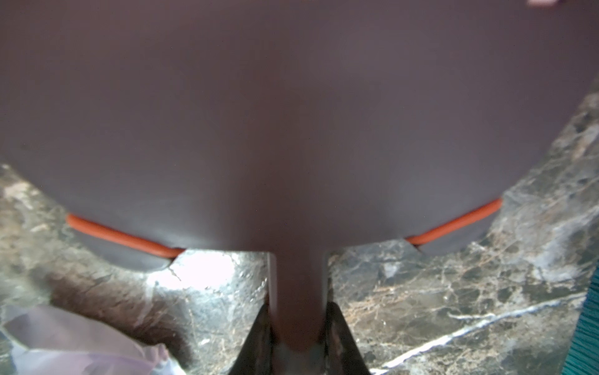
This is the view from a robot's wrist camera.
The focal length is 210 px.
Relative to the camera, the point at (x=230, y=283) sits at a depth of 3 in.
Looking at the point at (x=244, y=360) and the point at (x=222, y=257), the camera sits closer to the point at (x=244, y=360).
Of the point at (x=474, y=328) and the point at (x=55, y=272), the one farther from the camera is the point at (x=474, y=328).
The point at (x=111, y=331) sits 4 in from the camera.
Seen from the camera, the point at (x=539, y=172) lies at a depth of 3 in.
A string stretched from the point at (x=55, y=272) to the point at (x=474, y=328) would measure 8 in.
